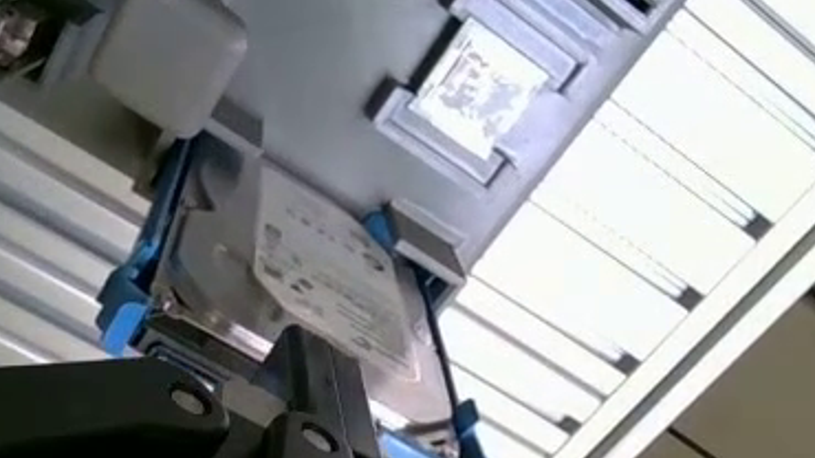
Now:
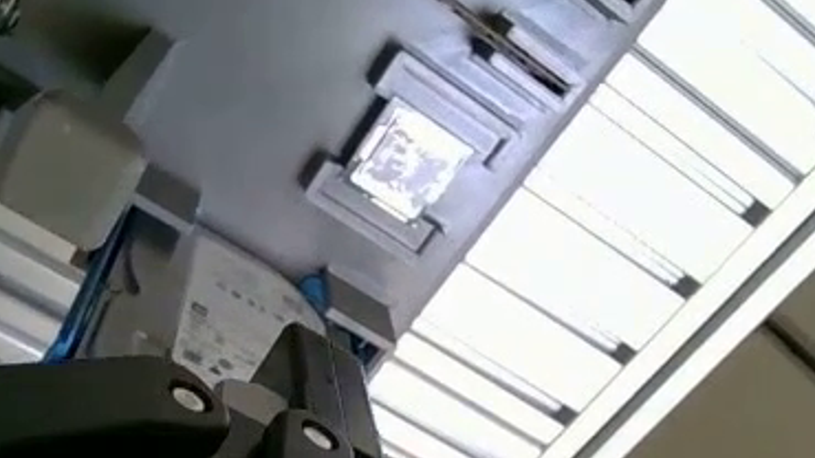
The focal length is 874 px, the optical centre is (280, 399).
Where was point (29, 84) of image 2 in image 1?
[90, 5]
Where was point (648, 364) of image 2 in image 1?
[711, 314]
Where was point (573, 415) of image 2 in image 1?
[635, 363]
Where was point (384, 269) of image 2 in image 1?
[451, 204]
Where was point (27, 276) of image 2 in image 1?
[78, 214]
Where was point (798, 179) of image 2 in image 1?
out of view
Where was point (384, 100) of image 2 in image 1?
[458, 21]
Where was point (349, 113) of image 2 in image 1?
[419, 38]
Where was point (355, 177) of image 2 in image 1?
[426, 104]
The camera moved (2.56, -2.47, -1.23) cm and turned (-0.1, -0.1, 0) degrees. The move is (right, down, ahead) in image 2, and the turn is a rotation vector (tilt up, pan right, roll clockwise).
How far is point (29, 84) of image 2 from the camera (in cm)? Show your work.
In image 1: (90, 5)
Lens distortion: small
Without the rotation = (90, 5) rotated by (0.1, 0.1, 0) degrees = (91, 3)
Disparity in y = 3 - 84 = -81 px
Pixels from centre = 3 - 399 = -396 px
Depth = (focal length × move down - pixels from centre × move ahead) / disparity = (874 × (-2.47) - (-396) × (-1.23)) / (-81) = (-2158.78 - 487.08) / (-81) = -2645.86 / (-81) = 32.7 cm
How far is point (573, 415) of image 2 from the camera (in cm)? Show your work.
In image 1: (635, 363)
Lens distortion: small
Without the rotation = (635, 363) rotated by (0.1, 0.1, 0) degrees = (637, 361)
Disparity in x = 637 - 573 = 64 px
Pixels from centre = 637 - 280 = 357 px
Depth = (focal length × move right - pixels from centre × move ahead) / disparity = (874 × 2.56 - 357 × (-1.23)) / 64 = (2237.44 - (-439.11)) / 64 = 2676.55 / 64 = 41.8 cm
